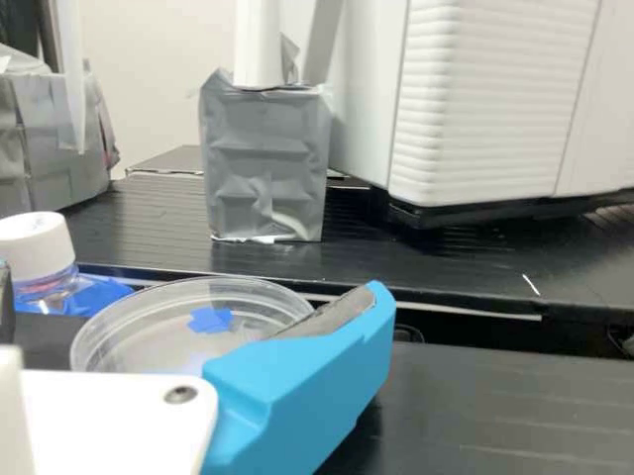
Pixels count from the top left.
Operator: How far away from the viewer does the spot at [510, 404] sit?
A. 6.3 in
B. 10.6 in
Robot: A
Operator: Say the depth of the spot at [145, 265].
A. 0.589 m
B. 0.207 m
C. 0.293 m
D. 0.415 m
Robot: C
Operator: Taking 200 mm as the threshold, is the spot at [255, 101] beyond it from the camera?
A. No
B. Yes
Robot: B
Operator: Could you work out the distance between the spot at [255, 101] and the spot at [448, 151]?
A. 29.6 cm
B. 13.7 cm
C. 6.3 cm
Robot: B
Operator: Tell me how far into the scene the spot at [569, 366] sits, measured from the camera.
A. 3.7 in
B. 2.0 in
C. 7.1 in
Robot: C
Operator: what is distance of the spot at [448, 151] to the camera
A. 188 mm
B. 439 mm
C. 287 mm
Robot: C
